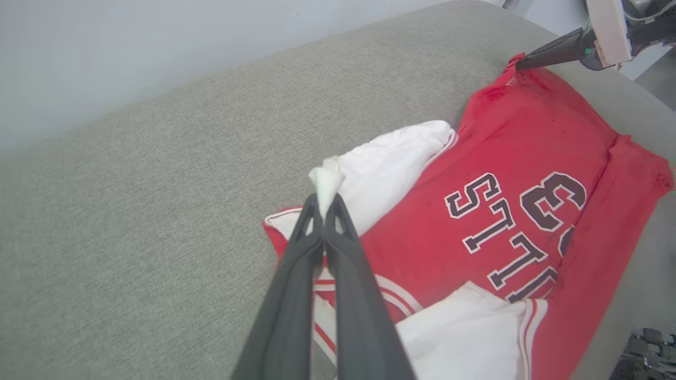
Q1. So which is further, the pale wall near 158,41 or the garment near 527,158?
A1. The pale wall

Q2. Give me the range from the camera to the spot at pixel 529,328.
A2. 178 mm

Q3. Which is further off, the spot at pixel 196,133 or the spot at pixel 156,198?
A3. The spot at pixel 196,133

